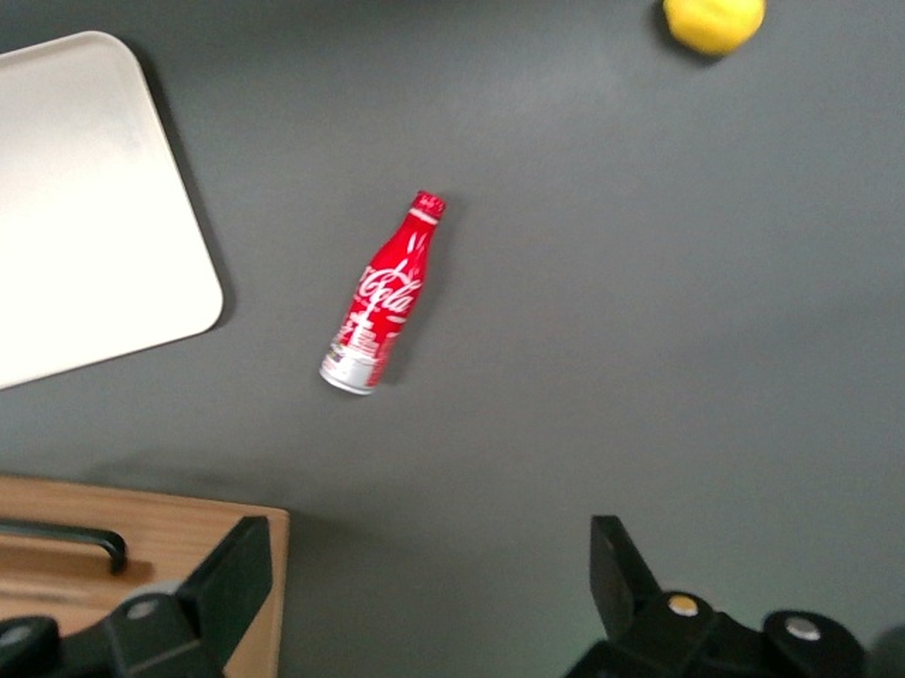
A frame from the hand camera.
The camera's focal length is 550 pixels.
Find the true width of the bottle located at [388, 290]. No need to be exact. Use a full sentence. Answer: In reality, the bottle located at [388, 290] is 5 cm wide.
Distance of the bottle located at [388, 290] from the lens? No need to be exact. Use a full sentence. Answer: The camera sees the bottle located at [388, 290] at a depth of 46 cm.
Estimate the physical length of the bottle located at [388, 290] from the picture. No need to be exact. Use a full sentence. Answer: A ruler laid along the bottle located at [388, 290] would read about 19 cm.
